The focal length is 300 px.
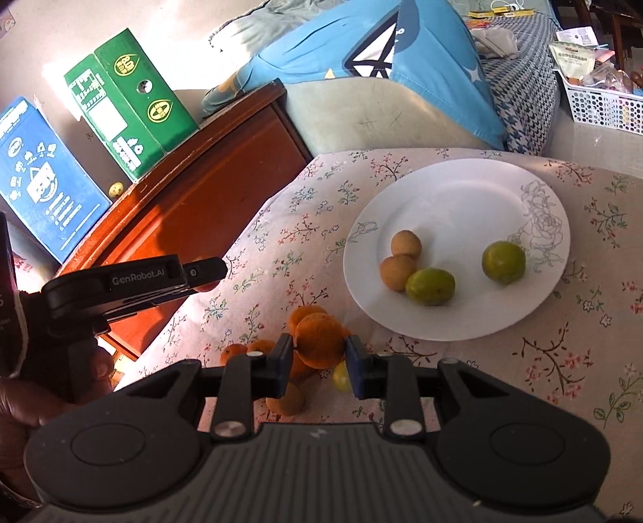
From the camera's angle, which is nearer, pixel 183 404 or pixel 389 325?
pixel 183 404

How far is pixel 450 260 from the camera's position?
226 mm

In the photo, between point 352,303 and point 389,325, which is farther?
point 352,303

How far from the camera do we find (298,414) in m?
0.208

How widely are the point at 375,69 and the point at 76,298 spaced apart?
0.362 meters

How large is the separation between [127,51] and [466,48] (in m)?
0.403

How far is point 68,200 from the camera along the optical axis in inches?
13.23

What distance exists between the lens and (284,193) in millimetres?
459

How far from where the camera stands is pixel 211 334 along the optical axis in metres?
0.326

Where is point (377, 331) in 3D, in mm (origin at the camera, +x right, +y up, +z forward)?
(47, -47, 226)

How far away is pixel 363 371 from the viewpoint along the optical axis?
0.318 ft

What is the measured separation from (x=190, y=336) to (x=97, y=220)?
25.3 centimetres

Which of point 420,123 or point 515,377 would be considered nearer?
point 515,377

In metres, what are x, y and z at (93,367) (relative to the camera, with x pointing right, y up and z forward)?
(-0.131, -0.057, 0.132)

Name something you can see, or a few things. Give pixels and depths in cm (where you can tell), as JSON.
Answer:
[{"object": "blue carton", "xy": [44, 181]}, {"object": "white basket", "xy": [599, 101]}, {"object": "white plate", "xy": [454, 201], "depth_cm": 26.2}, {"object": "small yellow fruit", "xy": [340, 376]}, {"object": "green carton", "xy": [129, 105], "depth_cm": 27.9}]

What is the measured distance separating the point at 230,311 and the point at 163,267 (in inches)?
7.88

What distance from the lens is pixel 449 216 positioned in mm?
255

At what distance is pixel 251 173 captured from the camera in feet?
1.453
